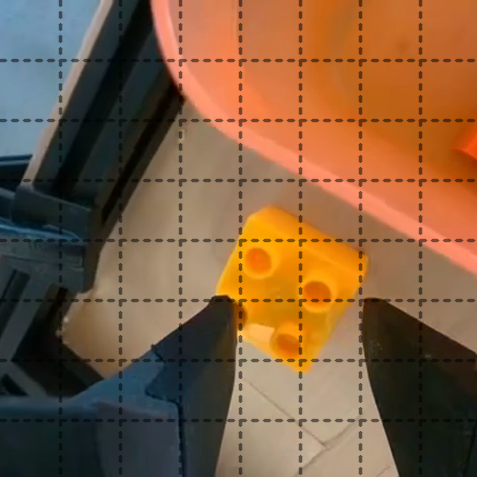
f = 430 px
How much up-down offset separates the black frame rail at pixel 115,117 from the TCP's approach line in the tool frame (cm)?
Up by 4.8 cm

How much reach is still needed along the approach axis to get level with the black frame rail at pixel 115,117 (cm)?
~2.2 cm

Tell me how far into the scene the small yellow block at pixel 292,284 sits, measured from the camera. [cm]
~10.3 cm

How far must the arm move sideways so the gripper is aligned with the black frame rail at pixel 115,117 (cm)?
Left by 4.9 cm

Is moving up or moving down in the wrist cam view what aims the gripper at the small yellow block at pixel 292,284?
Up

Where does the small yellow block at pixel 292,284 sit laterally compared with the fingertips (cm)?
Left by 0.3 cm

